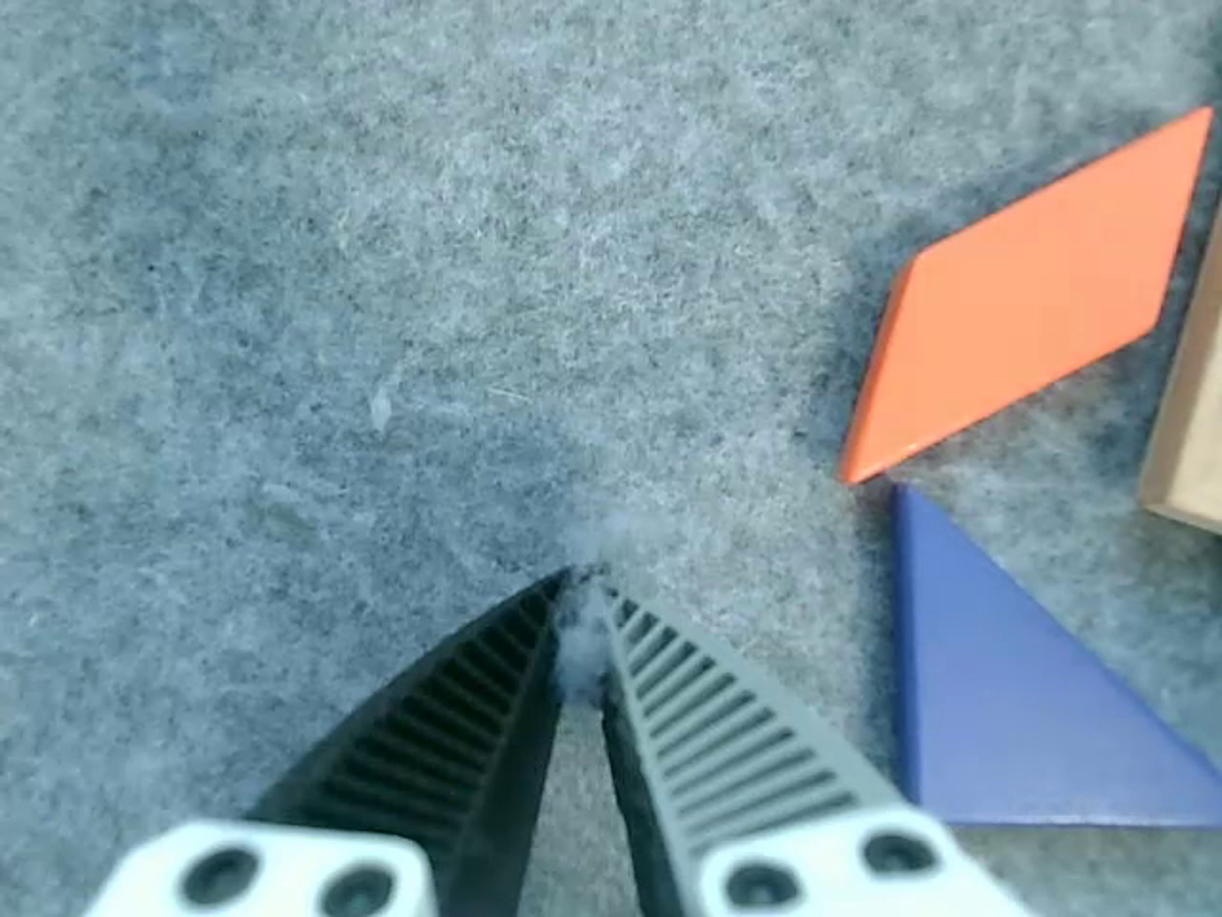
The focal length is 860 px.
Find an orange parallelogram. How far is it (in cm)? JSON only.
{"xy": [1032, 289], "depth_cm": 12.1}
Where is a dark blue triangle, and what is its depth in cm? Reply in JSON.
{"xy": [1012, 707], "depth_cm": 11.7}
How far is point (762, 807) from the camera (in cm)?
8.2
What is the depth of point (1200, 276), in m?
0.127
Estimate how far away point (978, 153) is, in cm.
13.3
